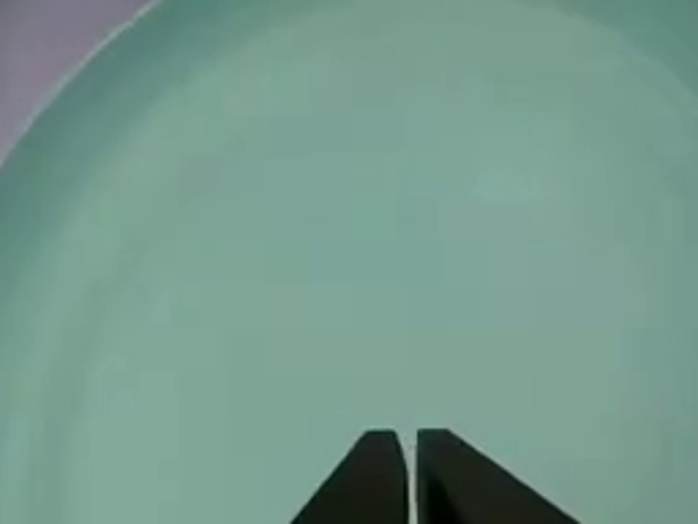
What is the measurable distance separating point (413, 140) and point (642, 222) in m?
0.07

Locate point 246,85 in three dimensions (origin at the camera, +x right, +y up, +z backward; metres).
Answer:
(-0.030, 0.052, -0.263)

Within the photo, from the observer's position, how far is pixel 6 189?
0.888 ft

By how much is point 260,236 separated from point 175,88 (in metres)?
0.06

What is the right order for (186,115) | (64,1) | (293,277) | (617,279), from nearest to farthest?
(617,279), (293,277), (186,115), (64,1)

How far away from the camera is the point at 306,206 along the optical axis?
0.24 meters

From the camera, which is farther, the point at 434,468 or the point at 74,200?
the point at 74,200

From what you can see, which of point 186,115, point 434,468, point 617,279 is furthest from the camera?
point 186,115

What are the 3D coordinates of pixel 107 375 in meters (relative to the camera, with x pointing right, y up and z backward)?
(-0.070, -0.033, -0.254)

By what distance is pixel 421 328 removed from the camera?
21.1 centimetres

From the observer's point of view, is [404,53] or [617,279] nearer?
[617,279]

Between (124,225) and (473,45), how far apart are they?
0.383 feet

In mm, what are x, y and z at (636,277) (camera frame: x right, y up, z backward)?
(61, -3, -189)

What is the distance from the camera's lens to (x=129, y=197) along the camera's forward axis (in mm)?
270

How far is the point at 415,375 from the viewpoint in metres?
0.21

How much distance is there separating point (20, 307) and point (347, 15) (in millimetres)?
131

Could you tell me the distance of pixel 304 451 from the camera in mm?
214

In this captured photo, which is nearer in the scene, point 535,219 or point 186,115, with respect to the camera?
point 535,219

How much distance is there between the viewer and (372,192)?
0.23 meters

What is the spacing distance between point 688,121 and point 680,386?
0.06 metres

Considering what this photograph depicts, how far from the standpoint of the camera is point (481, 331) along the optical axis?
203 mm

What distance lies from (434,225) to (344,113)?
4.7cm

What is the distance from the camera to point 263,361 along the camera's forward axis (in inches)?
9.10
